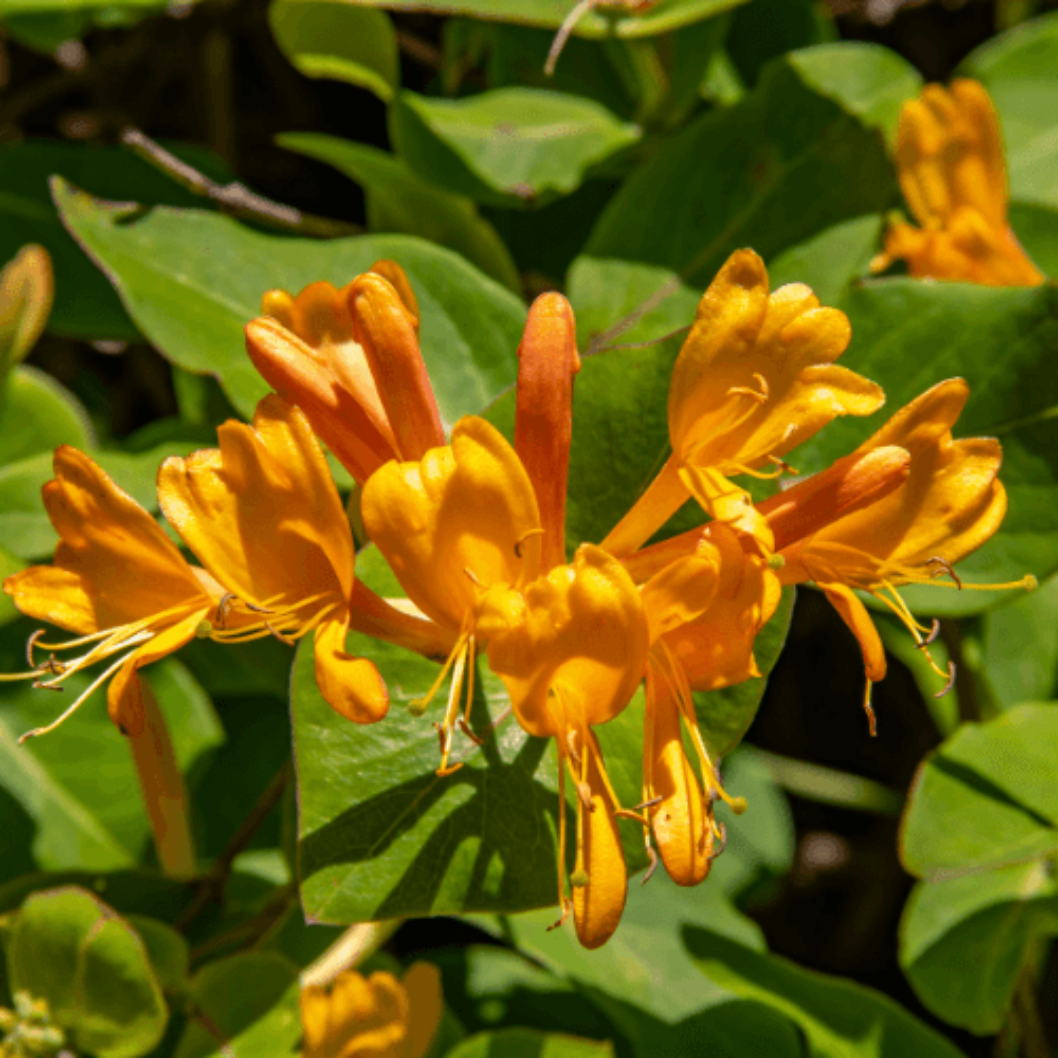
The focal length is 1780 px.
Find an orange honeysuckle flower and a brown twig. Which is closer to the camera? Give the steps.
Orange honeysuckle flower: at (684, 663), depth ≈ 14.7 cm
Brown twig: at (235, 193), depth ≈ 21.5 cm
Depths: 14.7 < 21.5
Answer: orange honeysuckle flower
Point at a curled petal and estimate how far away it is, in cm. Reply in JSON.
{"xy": [348, 676], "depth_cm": 14.1}
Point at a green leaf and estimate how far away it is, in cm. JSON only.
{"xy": [259, 265], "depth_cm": 20.1}
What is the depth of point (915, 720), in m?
0.28
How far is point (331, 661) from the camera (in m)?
0.14
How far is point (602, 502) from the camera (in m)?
0.17
